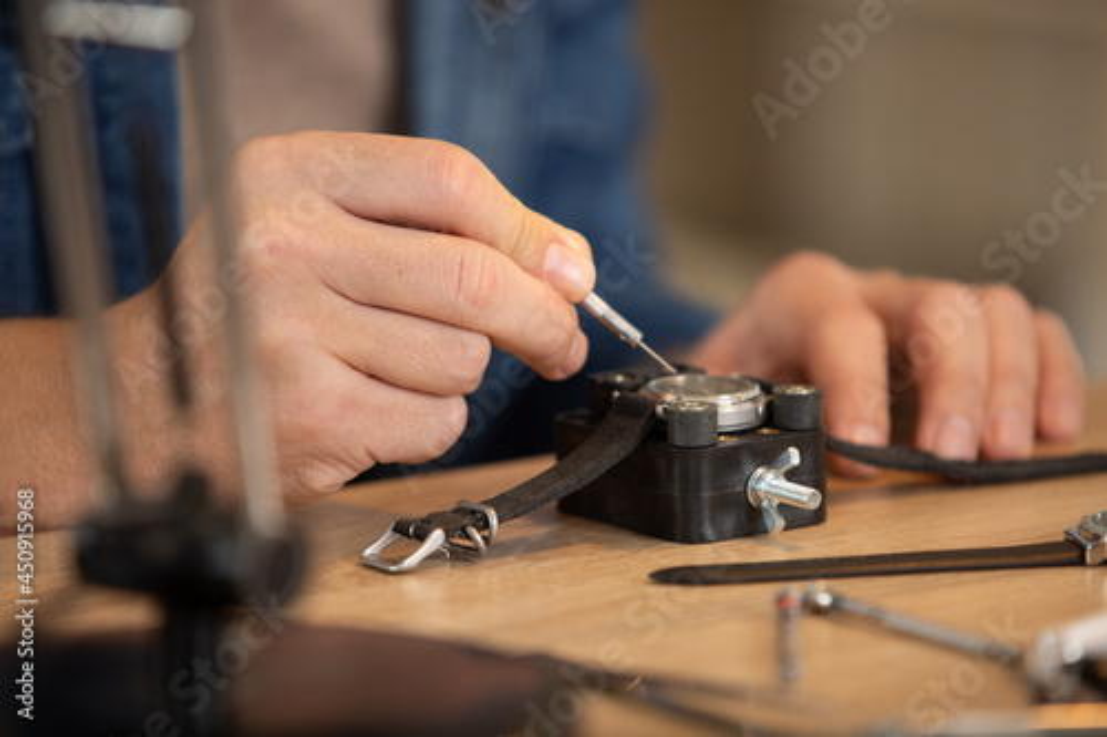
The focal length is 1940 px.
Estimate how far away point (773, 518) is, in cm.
46.7
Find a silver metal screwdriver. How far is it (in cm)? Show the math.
Location: (621, 326)
Edge pixels: (585, 297), (674, 372)
Span in the image = sqrt((674 - 585)^2 + (372 - 297)^2) = 116 px
Physical span ≈ 3.0 cm
Depth = focal length * physical span / span in the image = 1940 * 3.0 / 116 = 50.2 cm
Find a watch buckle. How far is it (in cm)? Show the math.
Location: (401, 563)
Edge pixels: (359, 558), (446, 543)
Span in the image = sqrt((446 - 359)^2 + (558 - 543)^2) = 88 px
Physical span ≈ 2.1 cm
Depth = focal length * physical span / span in the image = 1940 * 2.1 / 88 = 46.3 cm
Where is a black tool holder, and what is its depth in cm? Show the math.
Location: (702, 465)
Edge pixels: (559, 457), (824, 463)
Span in the image = sqrt((824 - 559)^2 + (463 - 457)^2) = 265 px
Physical span ≈ 6.4 cm
Depth = focal length * physical span / span in the image = 1940 * 6.4 / 265 = 46.9 cm
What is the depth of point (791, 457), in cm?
46.8
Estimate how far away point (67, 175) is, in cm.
33.3
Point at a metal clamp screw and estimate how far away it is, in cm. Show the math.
Location: (780, 490)
Edge pixels: (771, 534), (789, 448)
Span in the image = sqrt((789 - 771)^2 + (534 - 448)^2) = 88 px
Physical span ≈ 2.1 cm
Depth = focal length * physical span / span in the image = 1940 * 2.1 / 88 = 46.3 cm
